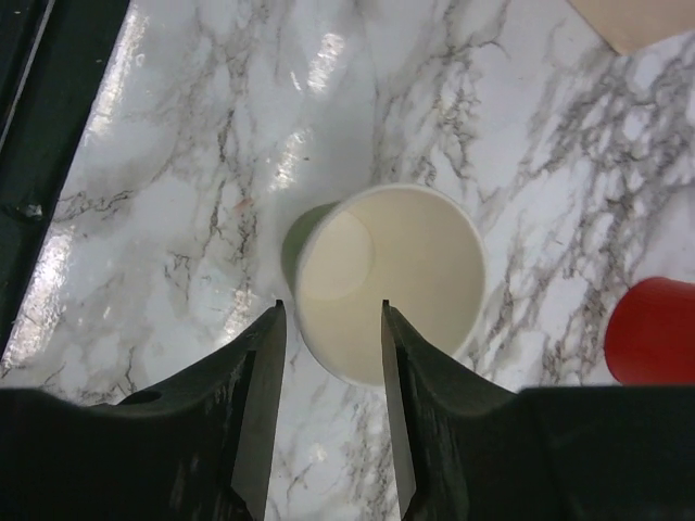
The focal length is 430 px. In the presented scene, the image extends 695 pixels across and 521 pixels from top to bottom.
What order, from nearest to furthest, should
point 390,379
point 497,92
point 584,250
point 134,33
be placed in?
point 390,379, point 134,33, point 497,92, point 584,250

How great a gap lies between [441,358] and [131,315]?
0.696 feet

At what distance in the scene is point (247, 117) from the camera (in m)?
0.252

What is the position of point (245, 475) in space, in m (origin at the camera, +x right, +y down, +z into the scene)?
(-0.023, 0.047, 0.094)

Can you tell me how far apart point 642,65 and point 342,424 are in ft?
1.210

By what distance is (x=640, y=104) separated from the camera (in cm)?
34.7

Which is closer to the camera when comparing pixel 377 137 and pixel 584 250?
pixel 377 137

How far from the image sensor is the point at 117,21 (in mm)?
224

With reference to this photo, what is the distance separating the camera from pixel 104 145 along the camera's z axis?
231mm

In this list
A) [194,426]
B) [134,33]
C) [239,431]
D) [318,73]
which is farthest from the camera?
[318,73]

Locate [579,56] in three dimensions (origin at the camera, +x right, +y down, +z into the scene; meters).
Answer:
(0.174, -0.156, 0.320)

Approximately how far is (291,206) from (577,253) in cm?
24.0

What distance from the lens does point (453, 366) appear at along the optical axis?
94 millimetres

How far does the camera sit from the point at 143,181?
0.240m

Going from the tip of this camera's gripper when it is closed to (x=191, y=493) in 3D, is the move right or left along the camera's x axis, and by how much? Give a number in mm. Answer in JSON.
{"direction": "left", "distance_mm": 19}

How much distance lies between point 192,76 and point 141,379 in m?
0.180

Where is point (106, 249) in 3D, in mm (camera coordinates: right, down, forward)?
(-137, -8, 239)

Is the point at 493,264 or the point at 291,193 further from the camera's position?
the point at 493,264

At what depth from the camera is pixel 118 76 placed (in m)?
0.228

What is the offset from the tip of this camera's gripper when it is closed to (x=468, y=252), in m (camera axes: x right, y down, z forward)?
(0.058, -0.024, 0.040)

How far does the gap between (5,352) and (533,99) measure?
37.5 cm

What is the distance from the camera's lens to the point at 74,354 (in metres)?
0.242

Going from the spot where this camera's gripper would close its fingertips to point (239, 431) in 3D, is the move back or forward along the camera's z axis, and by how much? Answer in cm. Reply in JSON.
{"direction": "back", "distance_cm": 6.0}

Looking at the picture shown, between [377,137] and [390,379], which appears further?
[377,137]

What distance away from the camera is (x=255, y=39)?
0.809ft

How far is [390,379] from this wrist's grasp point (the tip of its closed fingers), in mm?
33

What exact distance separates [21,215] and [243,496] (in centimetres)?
21.5
